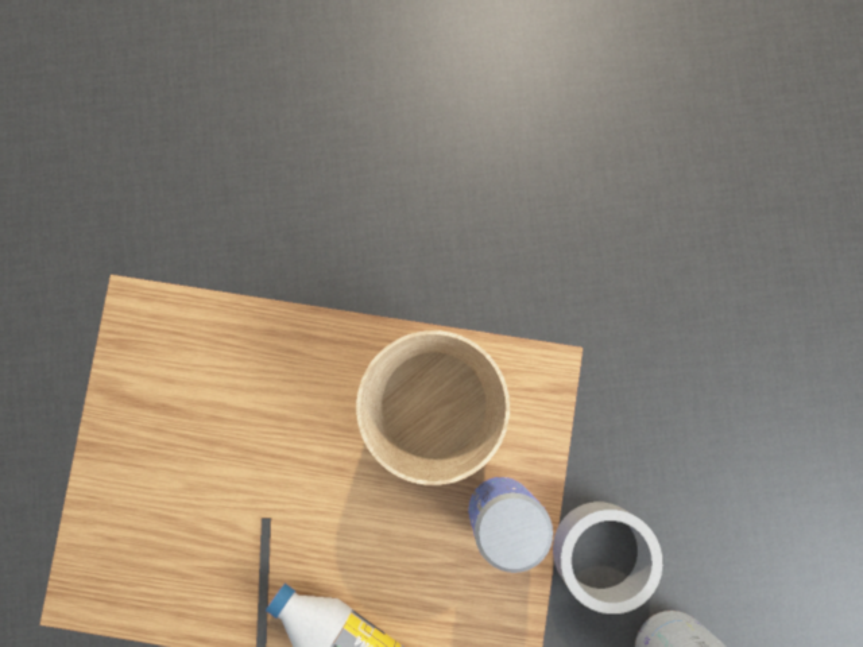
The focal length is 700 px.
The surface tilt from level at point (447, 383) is 0°.
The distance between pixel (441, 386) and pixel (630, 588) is 26.7 centimeters.
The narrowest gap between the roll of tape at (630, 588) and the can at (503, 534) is 2.6 centimeters.
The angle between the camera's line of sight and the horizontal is 84°.
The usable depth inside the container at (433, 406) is 12.5 centimeters.
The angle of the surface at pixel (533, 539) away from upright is 90°.
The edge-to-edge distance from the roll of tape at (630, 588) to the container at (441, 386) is 11.5 centimeters.
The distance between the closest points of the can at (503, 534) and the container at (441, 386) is 2.9 centimeters.
